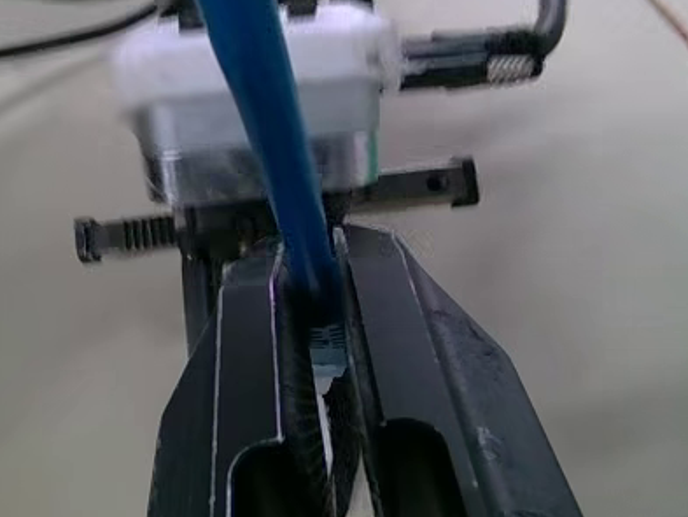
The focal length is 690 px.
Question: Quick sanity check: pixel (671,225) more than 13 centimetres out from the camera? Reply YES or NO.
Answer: YES

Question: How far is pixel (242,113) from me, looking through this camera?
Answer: 6.4 centimetres

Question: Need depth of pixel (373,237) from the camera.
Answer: 8.9 centimetres

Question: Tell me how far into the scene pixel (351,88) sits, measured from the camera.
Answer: 11.8 centimetres

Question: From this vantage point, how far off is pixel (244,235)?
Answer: 14.4 centimetres

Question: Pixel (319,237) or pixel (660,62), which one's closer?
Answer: Pixel (319,237)

